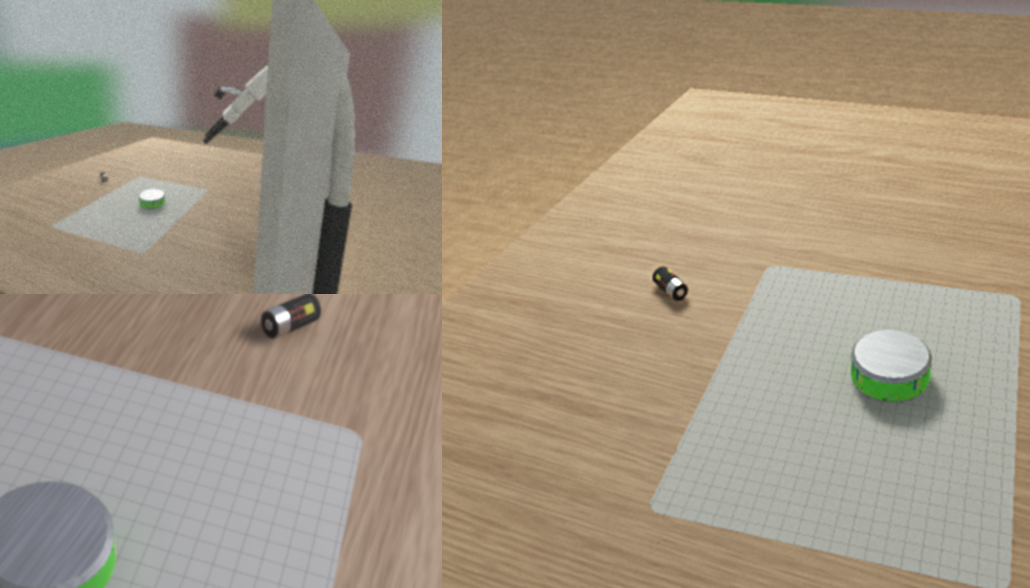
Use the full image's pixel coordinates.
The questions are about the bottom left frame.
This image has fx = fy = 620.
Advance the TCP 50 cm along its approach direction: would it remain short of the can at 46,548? no
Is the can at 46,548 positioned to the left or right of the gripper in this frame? left
